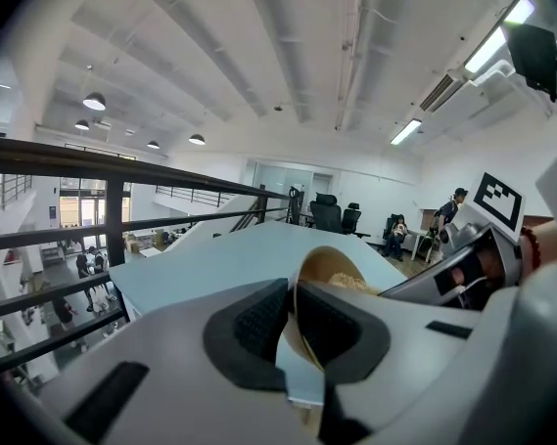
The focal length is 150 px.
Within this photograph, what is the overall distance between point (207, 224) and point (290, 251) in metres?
2.729

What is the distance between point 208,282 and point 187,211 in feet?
22.238

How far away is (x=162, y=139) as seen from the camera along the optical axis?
535.9cm

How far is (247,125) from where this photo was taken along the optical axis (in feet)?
16.369

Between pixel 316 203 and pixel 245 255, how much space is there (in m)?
1.531

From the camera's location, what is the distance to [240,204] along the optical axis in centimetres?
382.7

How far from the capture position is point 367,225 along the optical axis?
4.618 m

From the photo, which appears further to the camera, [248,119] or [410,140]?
[248,119]

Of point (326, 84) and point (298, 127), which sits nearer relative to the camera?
point (326, 84)

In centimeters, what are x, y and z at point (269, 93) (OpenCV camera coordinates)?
(-32.4, -366.2, 335.2)

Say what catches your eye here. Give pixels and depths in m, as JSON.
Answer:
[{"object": "bowl", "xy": [323, 265], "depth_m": 0.146}]

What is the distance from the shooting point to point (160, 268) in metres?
0.325

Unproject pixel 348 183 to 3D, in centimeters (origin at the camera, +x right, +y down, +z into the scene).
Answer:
(237.0, -133.1, 461.7)

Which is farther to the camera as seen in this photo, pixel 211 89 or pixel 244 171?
pixel 244 171

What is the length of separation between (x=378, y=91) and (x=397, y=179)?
313.5cm

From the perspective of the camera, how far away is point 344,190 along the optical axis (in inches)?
184.32

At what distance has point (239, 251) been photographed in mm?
550

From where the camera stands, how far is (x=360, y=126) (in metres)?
3.884
